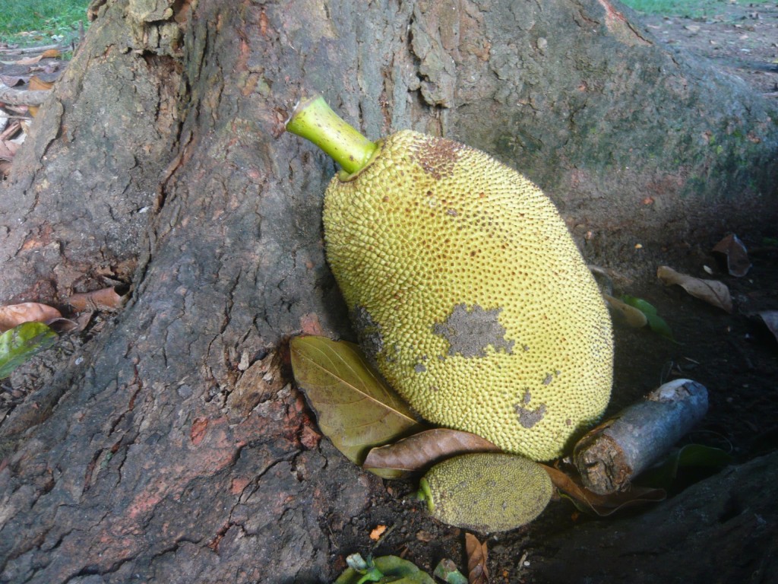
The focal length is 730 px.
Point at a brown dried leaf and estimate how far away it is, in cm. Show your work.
Position in the image: (349, 396)
Edges: (295, 337), (389, 476)
Size in the image = sqrt((389 - 295)**2 + (476 - 337)**2) = 168 px
Real size ~ 16.3 cm
Depth = focal length * real size / size in the image = 730 * 16.3 / 168 = 70.8 cm
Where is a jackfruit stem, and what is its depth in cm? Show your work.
Position in the image: (330, 133)
Edges: (295, 106), (366, 162)
Size in the image = sqrt((366 - 295)**2 + (162 - 106)**2) = 90 px
Real size ~ 8.4 cm
Depth = focal length * real size / size in the image = 730 * 8.4 / 90 = 68.1 cm
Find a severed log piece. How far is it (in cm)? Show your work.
Position in the image: (638, 435)
Edges: (582, 479), (703, 387)
Size in the image = sqrt((703 - 582)**2 + (479 - 387)**2) = 152 px
Real size ~ 14.5 cm
Depth = focal length * real size / size in the image = 730 * 14.5 / 152 = 69.6 cm
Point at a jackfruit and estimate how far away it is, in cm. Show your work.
Position in the image: (463, 287)
Edges: (314, 99), (579, 433)
Size in the image = sqrt((579 - 314)**2 + (433 - 99)**2) = 426 px
Real size ~ 39.6 cm
Depth = focal length * real size / size in the image = 730 * 39.6 / 426 = 67.9 cm
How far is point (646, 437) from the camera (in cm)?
68.9
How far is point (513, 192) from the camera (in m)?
0.694
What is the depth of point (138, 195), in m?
0.932
